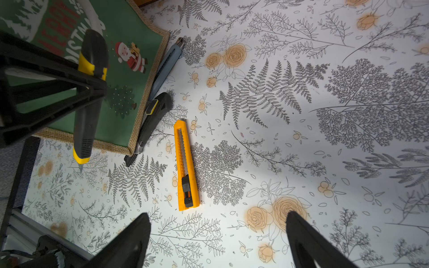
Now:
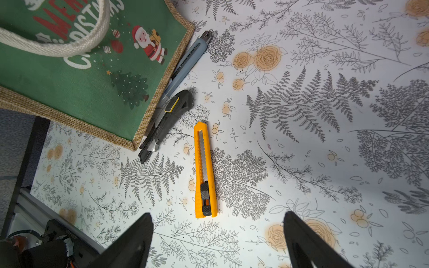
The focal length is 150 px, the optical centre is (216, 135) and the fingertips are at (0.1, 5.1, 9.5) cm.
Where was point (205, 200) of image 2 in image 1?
[187, 193]
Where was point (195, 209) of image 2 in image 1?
[178, 202]
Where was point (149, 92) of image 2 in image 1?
[136, 100]
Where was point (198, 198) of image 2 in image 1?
[180, 192]
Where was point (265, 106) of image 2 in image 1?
[236, 98]
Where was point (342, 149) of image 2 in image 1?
[305, 128]
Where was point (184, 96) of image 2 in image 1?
[163, 98]
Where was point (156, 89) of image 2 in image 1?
[142, 97]
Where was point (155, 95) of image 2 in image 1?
[142, 102]
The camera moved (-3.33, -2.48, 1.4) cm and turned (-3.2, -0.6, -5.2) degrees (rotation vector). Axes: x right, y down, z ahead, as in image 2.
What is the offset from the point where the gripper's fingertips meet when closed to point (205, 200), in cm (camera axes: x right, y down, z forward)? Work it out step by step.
Same point in image 1: (187, 193)
Lens distortion: small
Corrected for the turn = (187, 193) rotated by (3.2, 0.6, 5.2) degrees = (185, 181)
Shift in x = 185 - 205 = -20 px
Pixels from centre = 185 - 216 = -31 px
Depth = (focal length * move right - pixels from centre * move ahead) / shift = (150 * (-3.33) - (-31) * 1.4) / (-20) = (-499.5 - (-43.4)) / (-20) = -456.1 / (-20) = 22.8 cm
Right of the camera ≈ -1.7 cm
Down from the camera ≈ 9.4 cm
Offset = (right, down, depth) - fingertips = (-1.7, 9.4, 22.8) - (0.1, 5.1, 9.5) = (-1.8, 4.3, 13.3) cm
Between the fingers? no
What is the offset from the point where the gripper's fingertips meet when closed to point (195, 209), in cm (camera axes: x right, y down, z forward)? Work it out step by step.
Same point in image 1: (178, 202)
Lens distortion: small
Corrected for the turn = (178, 202) rotated by (3.2, 0.6, 5.2) degrees = (175, 189)
Shift in x = 175 - 195 = -20 px
Pixels from centre = 175 - 216 = -41 px
Depth = (focal length * move right - pixels from centre * move ahead) / shift = (150 * (-3.33) - (-41) * 1.4) / (-20) = (-499.5 - (-57.4)) / (-20) = -442.1 / (-20) = 22.1 cm
Right of the camera ≈ -3.0 cm
Down from the camera ≈ 10.2 cm
Offset = (right, down, depth) - fingertips = (-3.0, 10.2, 22.1) - (0.1, 5.1, 9.5) = (-3.1, 5.1, 12.6) cm
Between the fingers? no
